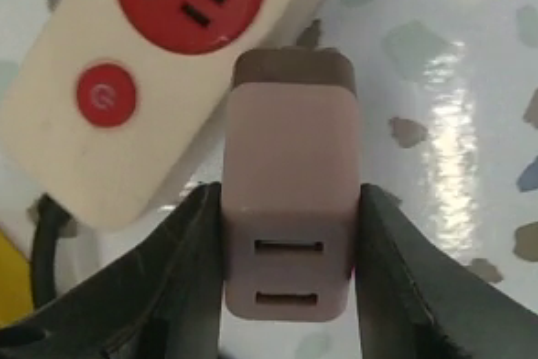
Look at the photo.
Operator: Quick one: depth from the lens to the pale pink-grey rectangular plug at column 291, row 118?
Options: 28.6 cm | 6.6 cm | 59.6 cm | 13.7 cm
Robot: 13.7 cm
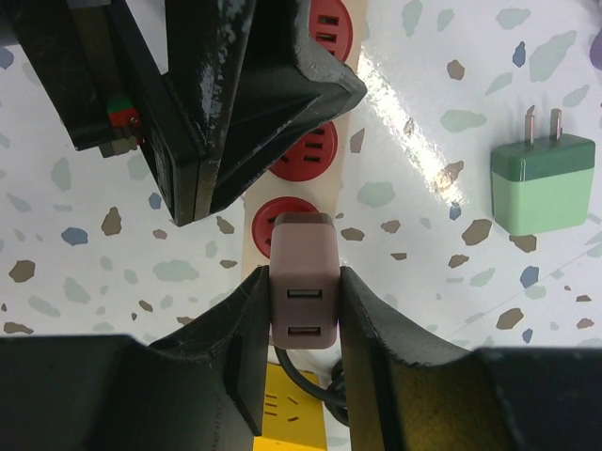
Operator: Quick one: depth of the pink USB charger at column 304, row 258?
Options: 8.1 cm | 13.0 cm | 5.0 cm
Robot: 13.0 cm
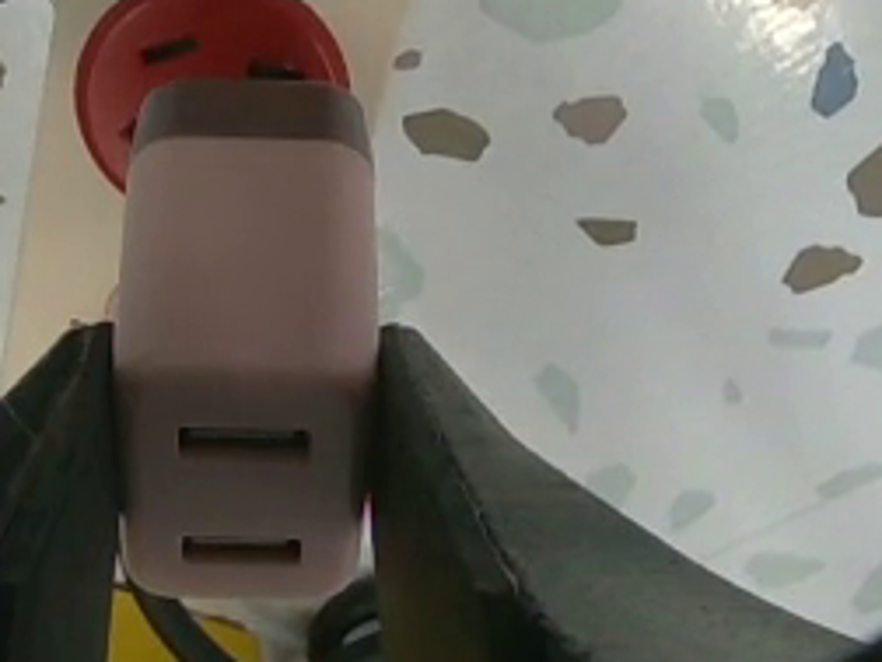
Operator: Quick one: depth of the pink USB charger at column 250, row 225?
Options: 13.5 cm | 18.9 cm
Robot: 13.5 cm
